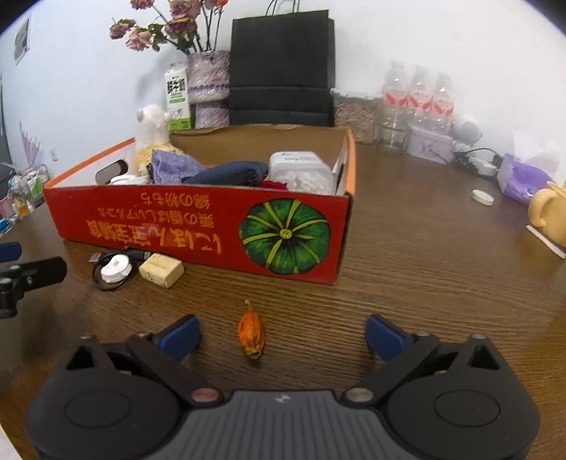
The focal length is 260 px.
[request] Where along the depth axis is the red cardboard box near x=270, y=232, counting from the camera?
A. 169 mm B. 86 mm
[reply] A
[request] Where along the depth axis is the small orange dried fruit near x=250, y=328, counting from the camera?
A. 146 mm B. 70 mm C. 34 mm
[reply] A
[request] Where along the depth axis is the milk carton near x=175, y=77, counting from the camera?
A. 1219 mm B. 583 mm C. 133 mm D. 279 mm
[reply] B
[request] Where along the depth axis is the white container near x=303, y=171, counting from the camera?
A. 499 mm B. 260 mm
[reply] B
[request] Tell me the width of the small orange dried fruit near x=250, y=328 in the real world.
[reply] 15 mm
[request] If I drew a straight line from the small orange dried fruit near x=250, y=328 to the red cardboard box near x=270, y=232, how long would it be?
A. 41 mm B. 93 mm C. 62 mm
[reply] C
